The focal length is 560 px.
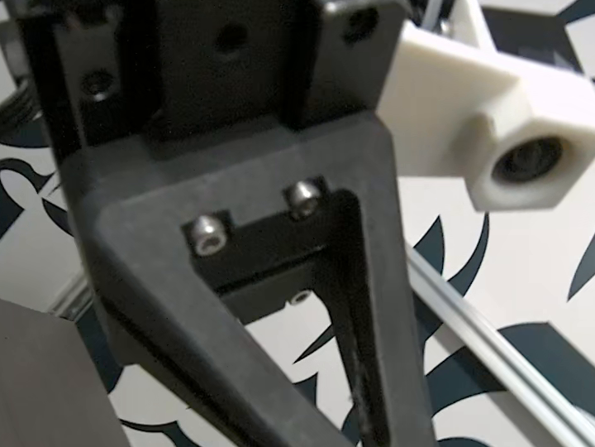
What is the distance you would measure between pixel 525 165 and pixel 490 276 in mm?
468

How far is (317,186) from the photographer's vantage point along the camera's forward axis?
0.116 m

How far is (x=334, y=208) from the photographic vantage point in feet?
0.387

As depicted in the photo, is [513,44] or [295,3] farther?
[513,44]

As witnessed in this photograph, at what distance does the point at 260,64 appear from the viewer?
0.110 meters

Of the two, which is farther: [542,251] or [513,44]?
[542,251]

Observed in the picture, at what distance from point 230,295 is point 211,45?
1.88 inches

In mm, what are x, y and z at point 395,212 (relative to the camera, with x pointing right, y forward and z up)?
(20, 118, 1)

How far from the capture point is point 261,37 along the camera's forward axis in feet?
0.347

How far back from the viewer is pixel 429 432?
0.101 metres

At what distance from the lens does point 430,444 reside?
10.0cm

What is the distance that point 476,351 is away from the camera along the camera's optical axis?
0.547 meters

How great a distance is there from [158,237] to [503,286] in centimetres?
54.9

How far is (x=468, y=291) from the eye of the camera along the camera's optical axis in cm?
60.4

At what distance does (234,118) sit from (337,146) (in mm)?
22

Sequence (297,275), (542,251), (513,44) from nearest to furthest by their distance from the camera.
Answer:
(297,275)
(513,44)
(542,251)

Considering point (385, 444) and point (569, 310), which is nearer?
point (385, 444)

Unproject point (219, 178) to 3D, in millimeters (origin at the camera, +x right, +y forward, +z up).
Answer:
(-15, 109, 7)

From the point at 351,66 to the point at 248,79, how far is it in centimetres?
2.0

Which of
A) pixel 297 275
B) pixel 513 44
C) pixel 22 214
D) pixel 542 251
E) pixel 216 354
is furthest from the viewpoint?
pixel 22 214

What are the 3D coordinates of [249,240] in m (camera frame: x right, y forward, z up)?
(-0.010, 0.112, -0.004)

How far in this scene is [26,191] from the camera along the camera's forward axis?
72.6cm

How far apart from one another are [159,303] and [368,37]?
0.061m
